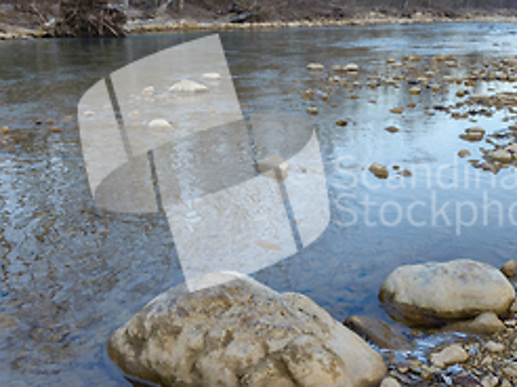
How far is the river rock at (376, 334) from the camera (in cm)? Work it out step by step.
Edge pixels: (348, 316), (405, 347)
Actual size ≈ 27.2 cm
Size in pixels = sqrt((405 - 348)^2 + (347 - 316)^2) = 65 px
Focal length ≈ 550 px
Distance = focal length * actual size / size in pixels = 550 * 27.2 / 65 = 230.2 cm
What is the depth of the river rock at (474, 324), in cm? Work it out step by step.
Edge pixels: (444, 330), (498, 317)
Actual size ≈ 24.3 cm
Size in pixels = sqrt((498 - 444)^2 + (330 - 317)^2) = 56 px
Distance = focal length * actual size / size in pixels = 550 * 24.3 / 56 = 238.7 cm
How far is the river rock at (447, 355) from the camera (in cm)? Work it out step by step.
Edge pixels: (429, 361), (467, 350)
Actual size ≈ 15.4 cm
Size in pixels = sqrt((467 - 429)^2 + (361 - 350)^2) = 40 px
Distance = focal length * actual size / size in pixels = 550 * 15.4 / 40 = 211.8 cm
